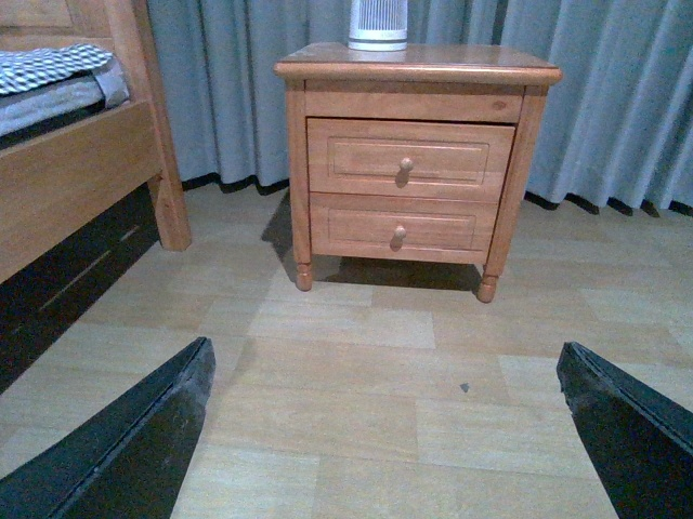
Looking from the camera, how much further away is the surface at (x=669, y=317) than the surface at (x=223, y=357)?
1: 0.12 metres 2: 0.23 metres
1
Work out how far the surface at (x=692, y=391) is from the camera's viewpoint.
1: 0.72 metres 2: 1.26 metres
1
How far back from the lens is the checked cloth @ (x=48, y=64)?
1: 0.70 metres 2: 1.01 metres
1
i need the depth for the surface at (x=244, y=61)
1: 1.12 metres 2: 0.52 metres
1
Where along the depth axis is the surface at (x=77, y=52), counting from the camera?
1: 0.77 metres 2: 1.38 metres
1
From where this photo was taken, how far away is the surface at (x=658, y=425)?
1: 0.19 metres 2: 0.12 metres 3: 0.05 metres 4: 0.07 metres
4
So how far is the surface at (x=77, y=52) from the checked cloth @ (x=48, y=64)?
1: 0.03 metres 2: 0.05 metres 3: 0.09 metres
3
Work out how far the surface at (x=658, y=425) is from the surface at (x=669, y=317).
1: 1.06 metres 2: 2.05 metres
1
